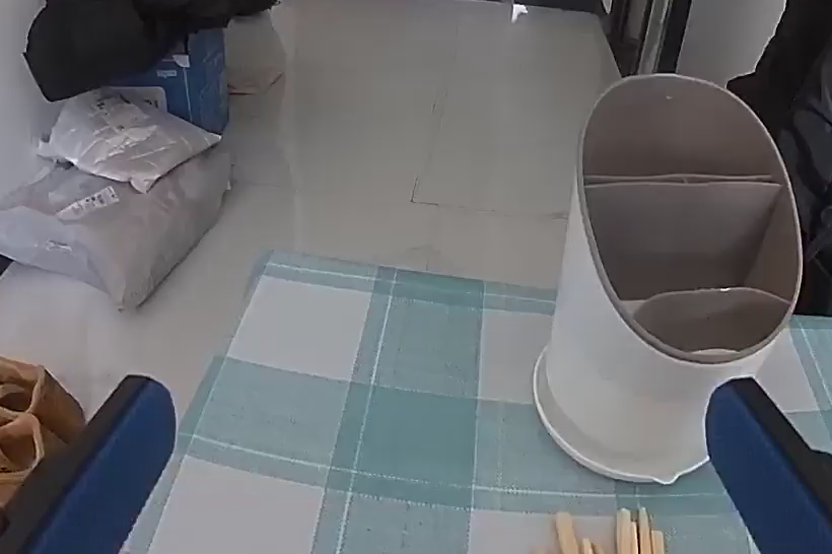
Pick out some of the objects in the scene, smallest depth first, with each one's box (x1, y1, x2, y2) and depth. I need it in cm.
- gray plastic package: [39, 90, 219, 193], 103.0 cm
- blue box: [110, 28, 229, 134], 116.0 cm
- white bag: [225, 11, 286, 94], 155.4 cm

